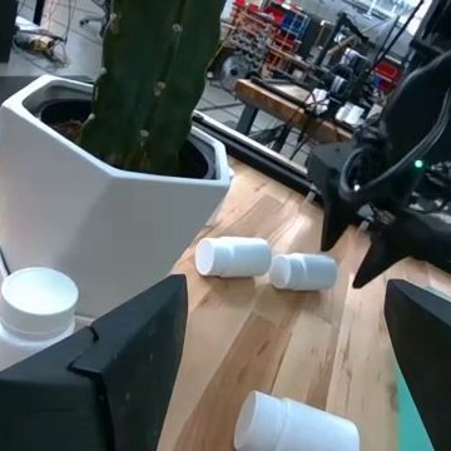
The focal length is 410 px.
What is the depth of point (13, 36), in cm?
313.9
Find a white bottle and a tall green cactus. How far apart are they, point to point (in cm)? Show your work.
White bottle: pixel (31, 321), depth ≈ 19.2 cm
Tall green cactus: pixel (162, 31), depth ≈ 20.6 cm
Difference in the image plane ≈ 15.6 cm
Depth difference = 20.6 − 19.2 = 1.4 cm
Straight-line distance = √(difference in the image plane² + depth difference²) = √(15.6² + 1.4²) = 15.7 cm
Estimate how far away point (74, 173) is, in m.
0.194
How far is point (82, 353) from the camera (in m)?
0.063
